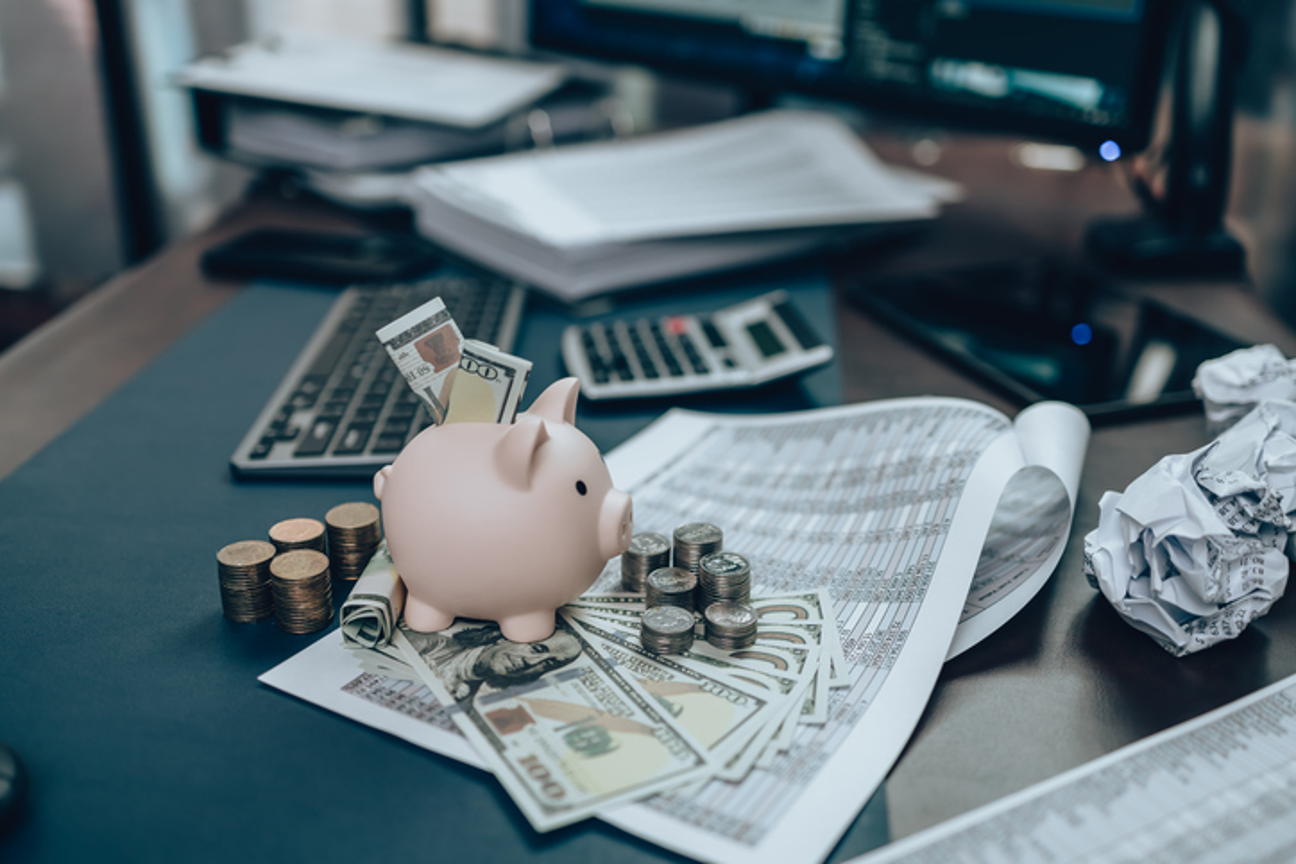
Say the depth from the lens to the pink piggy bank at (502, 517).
Approximately 62.4 cm

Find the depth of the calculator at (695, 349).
Approximately 95.7 cm

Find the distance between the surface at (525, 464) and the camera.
Approximately 61.8 cm

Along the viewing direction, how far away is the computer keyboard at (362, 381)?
Approximately 89.6 cm

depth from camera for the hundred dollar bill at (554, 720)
Approximately 60.9 cm

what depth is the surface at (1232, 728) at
Approximately 61.0 cm

